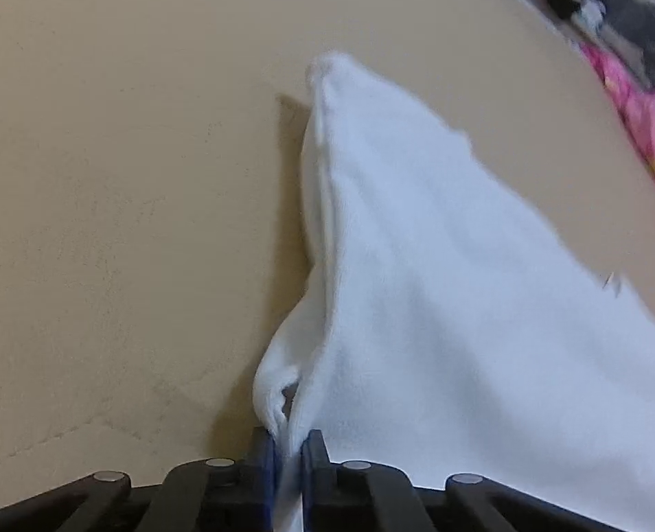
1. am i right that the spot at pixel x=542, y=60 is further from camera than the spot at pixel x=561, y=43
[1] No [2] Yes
1
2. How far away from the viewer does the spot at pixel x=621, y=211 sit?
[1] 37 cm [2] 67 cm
2
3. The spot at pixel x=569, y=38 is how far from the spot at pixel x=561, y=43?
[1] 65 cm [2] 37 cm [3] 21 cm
1
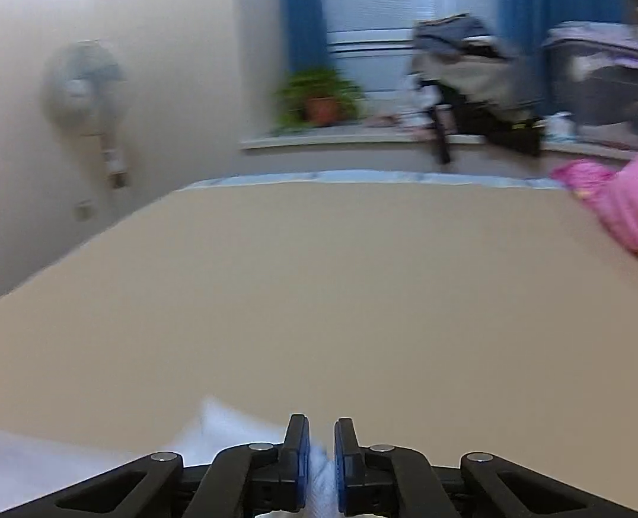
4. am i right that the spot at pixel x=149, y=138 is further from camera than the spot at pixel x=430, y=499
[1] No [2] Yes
2
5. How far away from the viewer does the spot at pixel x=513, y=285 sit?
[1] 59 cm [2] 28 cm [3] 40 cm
1
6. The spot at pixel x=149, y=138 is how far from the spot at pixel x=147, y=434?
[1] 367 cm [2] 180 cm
2
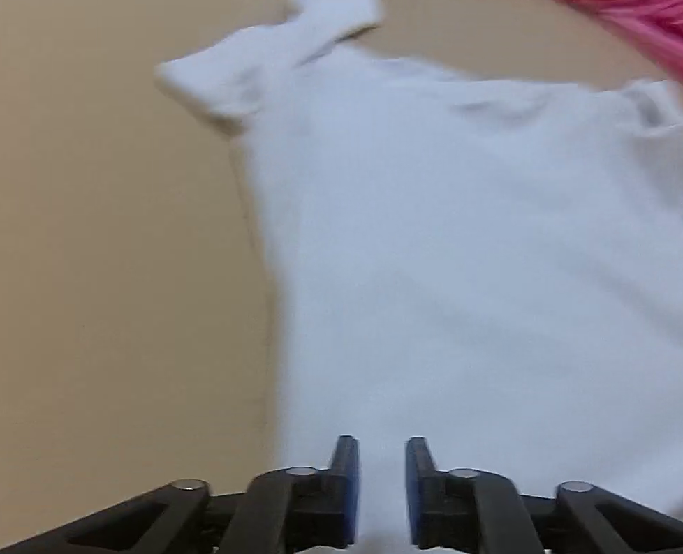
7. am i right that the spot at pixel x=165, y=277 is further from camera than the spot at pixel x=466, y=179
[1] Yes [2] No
2
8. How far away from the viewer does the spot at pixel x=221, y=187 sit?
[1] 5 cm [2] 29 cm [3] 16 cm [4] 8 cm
2
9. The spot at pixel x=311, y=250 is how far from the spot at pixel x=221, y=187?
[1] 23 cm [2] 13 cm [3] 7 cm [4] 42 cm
3
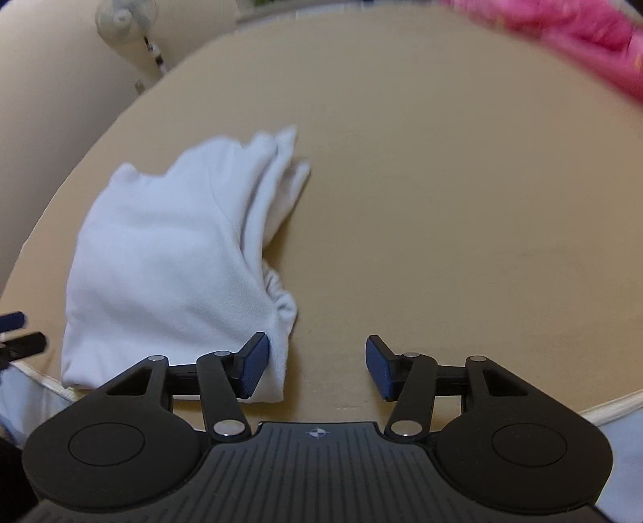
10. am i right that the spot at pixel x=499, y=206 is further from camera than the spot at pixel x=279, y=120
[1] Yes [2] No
2
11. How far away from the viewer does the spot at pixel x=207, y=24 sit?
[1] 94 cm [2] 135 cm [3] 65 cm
2
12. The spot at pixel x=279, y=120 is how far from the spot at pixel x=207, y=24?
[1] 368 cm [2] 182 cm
2
